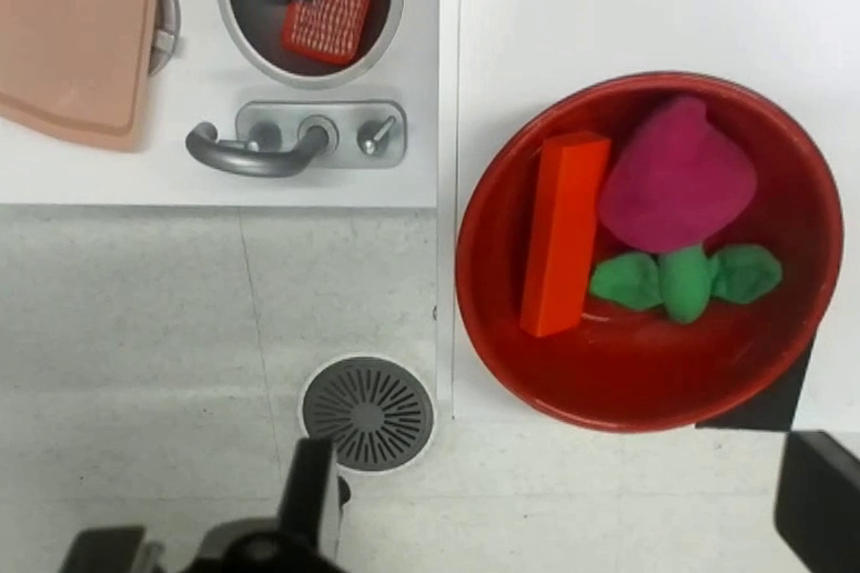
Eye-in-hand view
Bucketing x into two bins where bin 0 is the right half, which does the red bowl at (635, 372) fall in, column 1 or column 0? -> column 0
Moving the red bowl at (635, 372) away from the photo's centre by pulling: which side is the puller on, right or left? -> right
